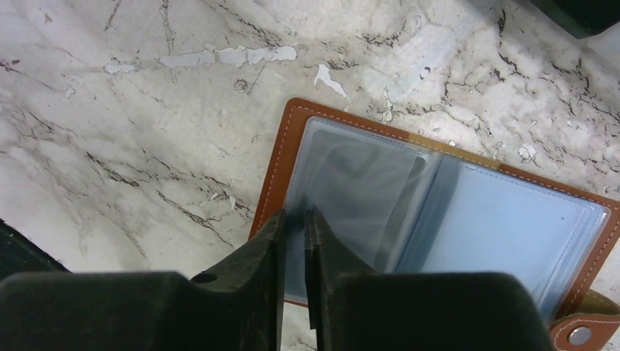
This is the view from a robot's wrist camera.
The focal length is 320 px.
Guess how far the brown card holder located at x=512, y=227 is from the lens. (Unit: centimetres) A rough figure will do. Close to 15 centimetres.
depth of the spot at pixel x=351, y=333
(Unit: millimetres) About 30 millimetres from the camera.
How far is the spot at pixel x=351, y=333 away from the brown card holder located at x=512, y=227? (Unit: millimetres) Approximately 155 millimetres.
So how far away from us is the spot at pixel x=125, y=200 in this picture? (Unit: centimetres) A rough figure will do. The depth is 17 centimetres.
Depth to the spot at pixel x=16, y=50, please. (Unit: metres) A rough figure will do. 0.15 metres, roughly.
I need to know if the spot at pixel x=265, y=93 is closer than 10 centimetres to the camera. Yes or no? no
